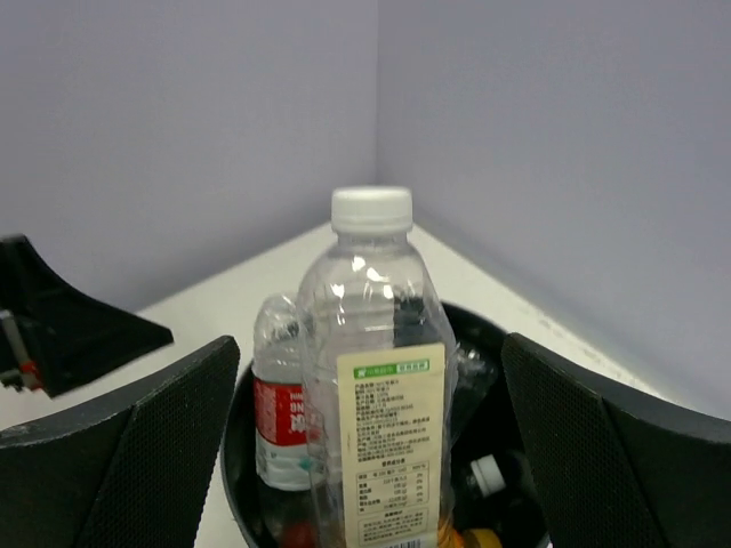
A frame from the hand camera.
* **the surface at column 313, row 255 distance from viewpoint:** 0.81 metres
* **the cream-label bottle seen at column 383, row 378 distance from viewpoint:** 0.21 metres
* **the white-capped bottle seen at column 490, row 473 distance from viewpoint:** 0.40 metres
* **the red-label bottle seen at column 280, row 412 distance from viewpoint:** 0.29 metres
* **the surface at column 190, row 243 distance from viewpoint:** 0.75 metres
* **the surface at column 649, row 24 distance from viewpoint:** 0.46 metres
